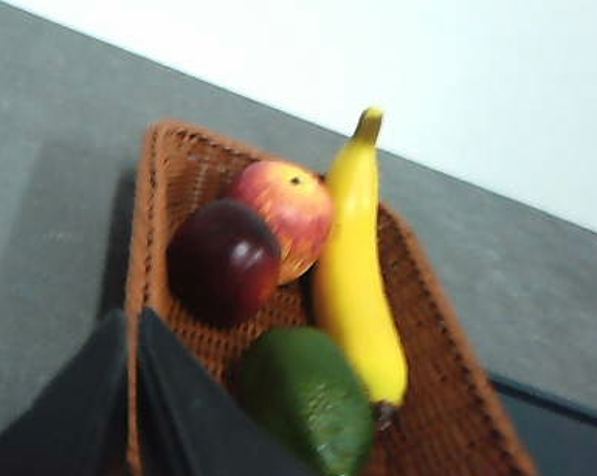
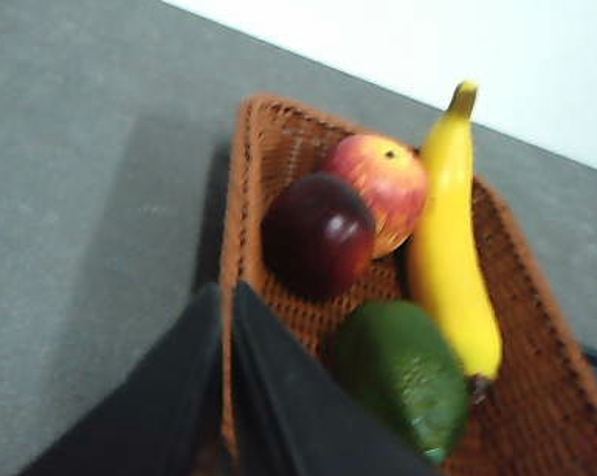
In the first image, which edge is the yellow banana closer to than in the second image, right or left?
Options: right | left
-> left
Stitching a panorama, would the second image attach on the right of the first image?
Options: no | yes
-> no
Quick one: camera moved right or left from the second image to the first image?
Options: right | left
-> right
